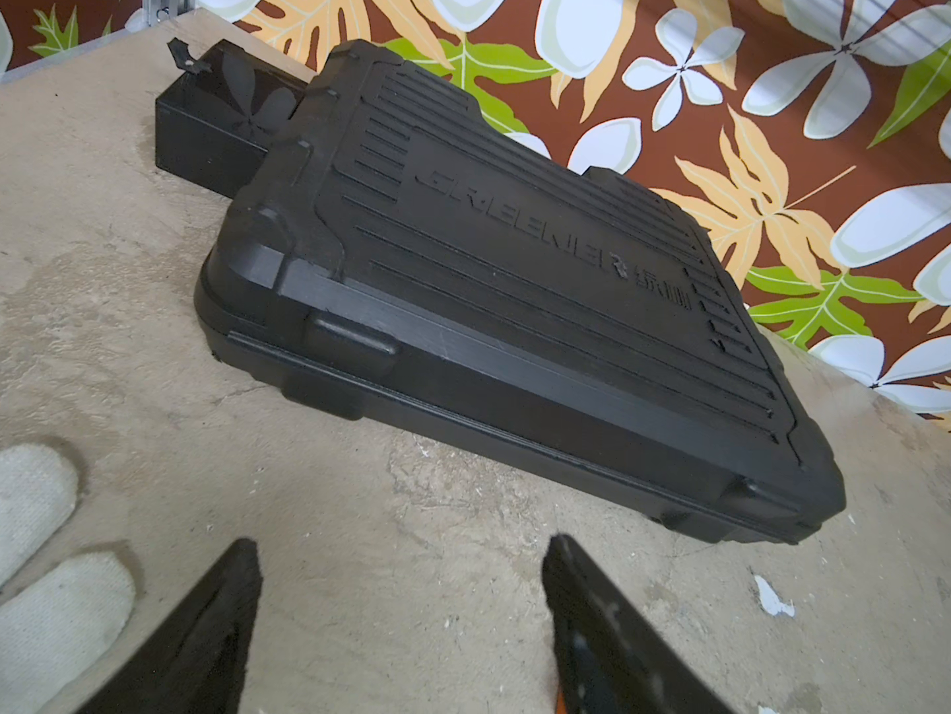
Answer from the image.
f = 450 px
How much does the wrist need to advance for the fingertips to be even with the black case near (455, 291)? 128 mm.
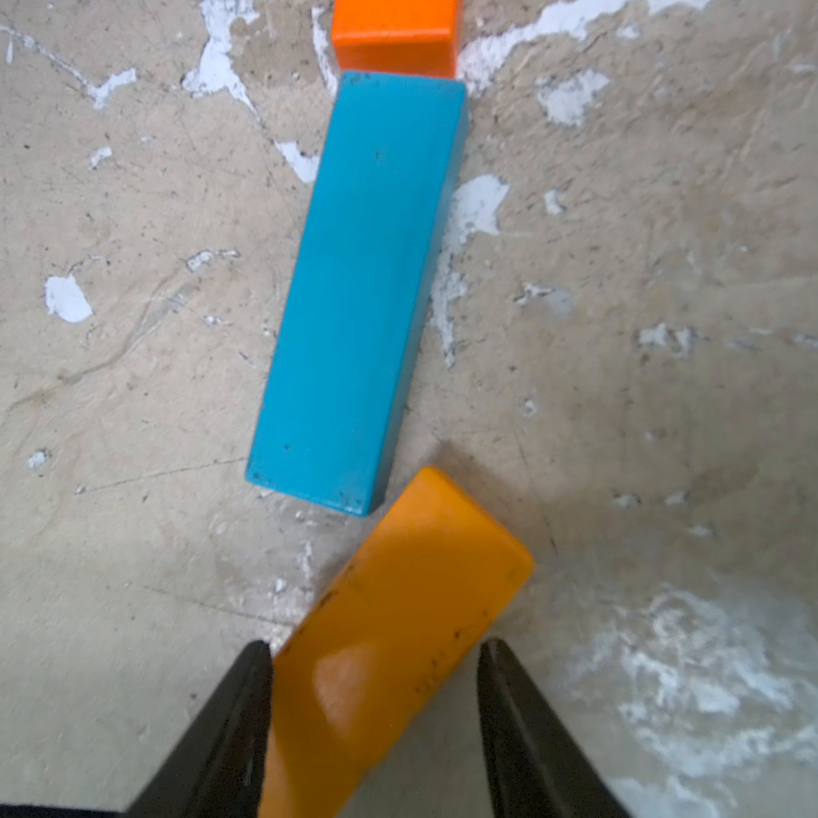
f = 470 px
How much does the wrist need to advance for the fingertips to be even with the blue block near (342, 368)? 31 mm.
